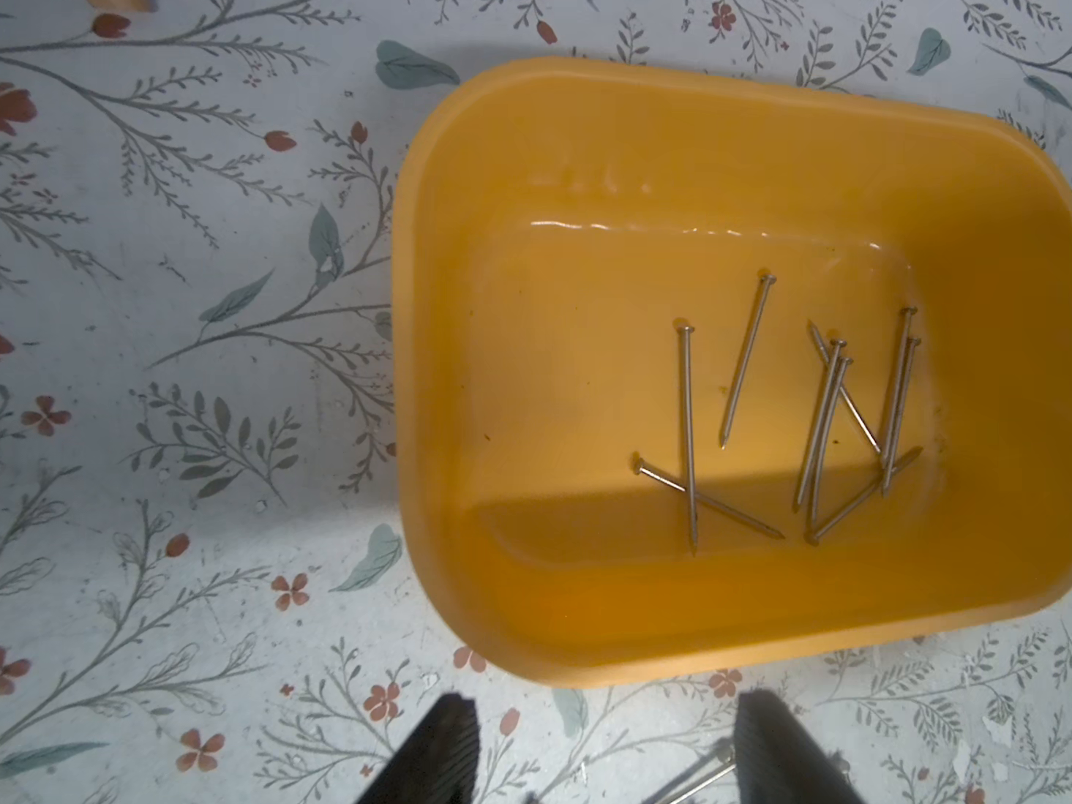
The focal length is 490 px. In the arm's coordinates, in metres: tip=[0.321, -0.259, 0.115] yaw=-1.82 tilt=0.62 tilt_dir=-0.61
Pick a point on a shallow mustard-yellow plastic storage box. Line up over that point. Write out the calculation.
Shallow mustard-yellow plastic storage box: at (603, 196)
Spot straight below the gripper: (566, 656)
Gap right in the image ≈ 0.022 m
Gap up in the image ≈ 0.147 m
Image right, in the arm's axes = (cos(yaw), sin(yaw)) = (cos(-1.82), sin(-1.82)) = (-0.247, -0.969)
Image up, in the arm's axes = (-sin(yaw), cos(yaw)) = (0.969, -0.247)
Move = gap right * image right + gap up * image up = 0.022 * (-0.247, -0.969) + 0.147 * (0.969, -0.247) = (0.137, -0.058) m
Target = tip + move = (0.321, -0.259) + (0.137, -0.058) = (0.458, -0.317) m
Distance to move = sqrt(0.137^2 + (-0.058)^2) = 0.149 m
Already lined up (within 0.02 m)? 0.149 >= 0.02, so no
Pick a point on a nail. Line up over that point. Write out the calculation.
Nail: at (769, 279)
Spot straight below the gripper: (566, 656)
Gap right in the image ≈ 0.100 m
Gap up in the image ≈ 0.127 m
Image right, in the arm's axes = (cos(yaw), sin(yaw)) = (cos(-1.82), sin(-1.82)) = (-0.247, -0.969)
Image up, in the arm's axes = (-sin(yaw), cos(yaw)) = (0.969, -0.247)
Move = gap right * image right + gap up * image up = 0.100 * (-0.247, -0.969) + 0.127 * (0.969, -0.247) = (0.098, -0.128) m
Target = tip + move = (0.321, -0.259) + (0.098, -0.128) = (0.419, -0.387) m
Distance to move = sqrt(0.098^2 + (-0.128)^2) = 0.161 m
Already lined up (within 0.02 m)? 0.161 >= 0.02, so no
